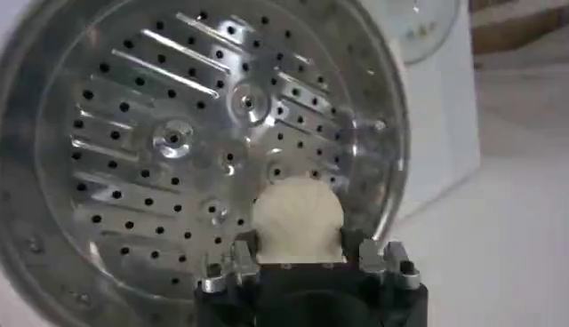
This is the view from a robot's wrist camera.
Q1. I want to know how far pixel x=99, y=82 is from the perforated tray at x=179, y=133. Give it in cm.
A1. about 6.7 cm

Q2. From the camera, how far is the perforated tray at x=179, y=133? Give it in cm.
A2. about 24.2 cm

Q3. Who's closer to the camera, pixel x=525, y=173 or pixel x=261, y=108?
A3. pixel x=261, y=108

